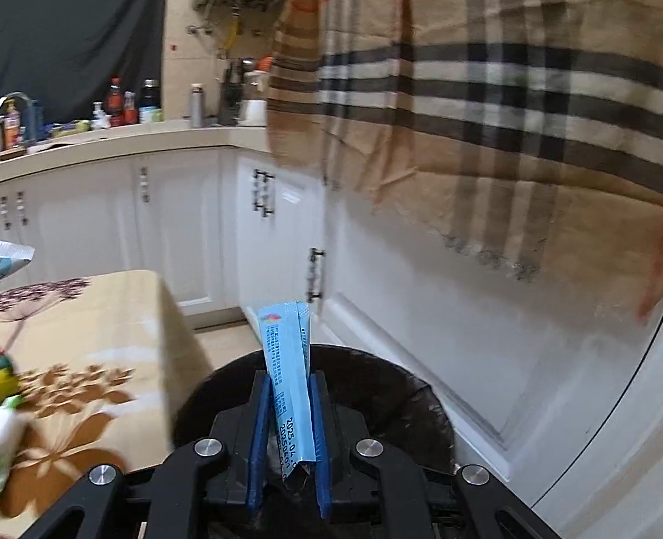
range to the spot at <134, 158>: 0.946 m
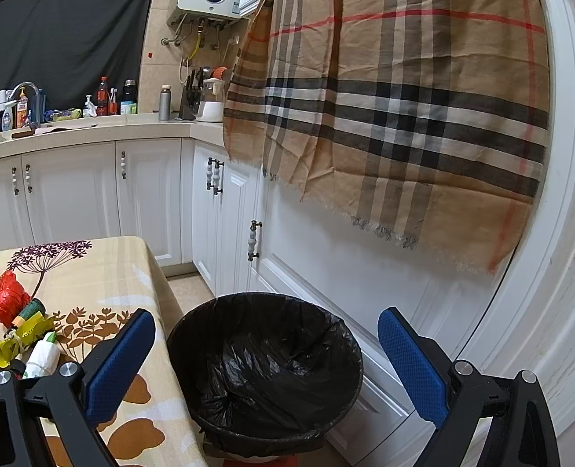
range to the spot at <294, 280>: 0.644 m
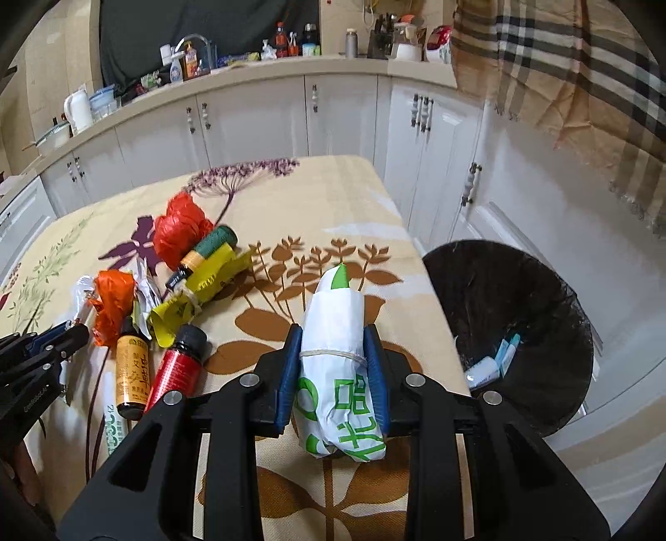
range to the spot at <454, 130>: 0.568 m
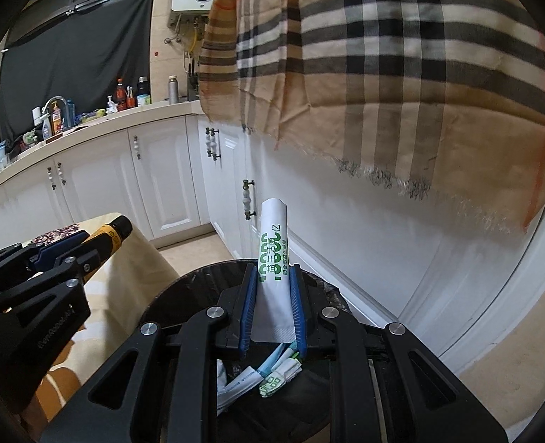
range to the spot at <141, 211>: 1.031 m
